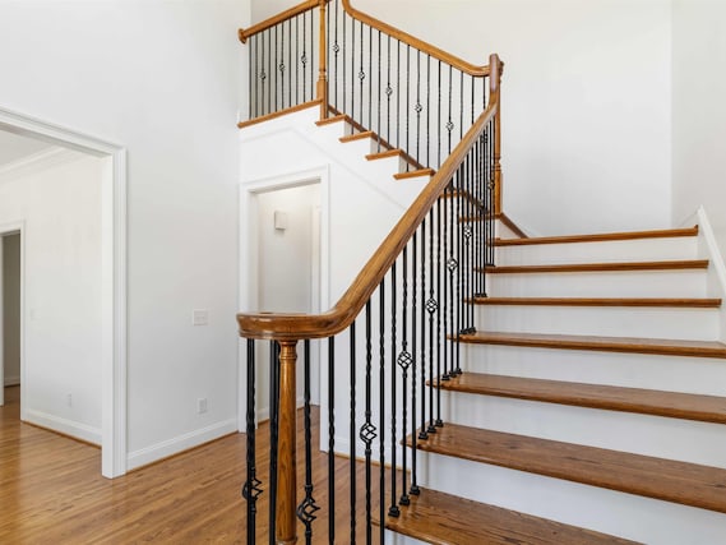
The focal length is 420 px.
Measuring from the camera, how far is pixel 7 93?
235 centimetres

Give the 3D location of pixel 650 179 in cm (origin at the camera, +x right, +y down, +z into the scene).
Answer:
(232, -75, 332)

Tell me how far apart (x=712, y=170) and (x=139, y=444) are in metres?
3.82

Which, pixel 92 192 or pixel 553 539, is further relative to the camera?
pixel 92 192

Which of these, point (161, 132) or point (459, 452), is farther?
point (161, 132)

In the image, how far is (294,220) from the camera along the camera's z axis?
174 inches

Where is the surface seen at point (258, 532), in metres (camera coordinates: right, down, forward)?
(-0.52, 1.31, 2.14)

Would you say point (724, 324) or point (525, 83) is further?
point (525, 83)

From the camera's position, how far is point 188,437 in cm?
327

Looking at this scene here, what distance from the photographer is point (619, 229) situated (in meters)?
3.44

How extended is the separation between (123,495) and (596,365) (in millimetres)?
2704

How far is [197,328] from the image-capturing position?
3.38m

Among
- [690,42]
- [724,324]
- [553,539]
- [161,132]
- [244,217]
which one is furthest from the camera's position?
[244,217]

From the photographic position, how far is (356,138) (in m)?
3.11

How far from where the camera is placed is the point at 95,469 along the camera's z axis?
298cm

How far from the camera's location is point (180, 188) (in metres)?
3.28

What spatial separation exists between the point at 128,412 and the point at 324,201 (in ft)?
6.59

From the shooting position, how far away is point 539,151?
3.79m

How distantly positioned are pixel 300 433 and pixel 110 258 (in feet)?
6.54

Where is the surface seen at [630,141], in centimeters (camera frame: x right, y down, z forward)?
(221, -108, 339)

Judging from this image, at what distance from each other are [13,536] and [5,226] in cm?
361

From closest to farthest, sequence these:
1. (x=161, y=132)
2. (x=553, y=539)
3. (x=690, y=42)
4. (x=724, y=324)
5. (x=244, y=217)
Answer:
(x=553, y=539) → (x=724, y=324) → (x=690, y=42) → (x=161, y=132) → (x=244, y=217)

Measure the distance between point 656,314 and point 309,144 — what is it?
2614mm
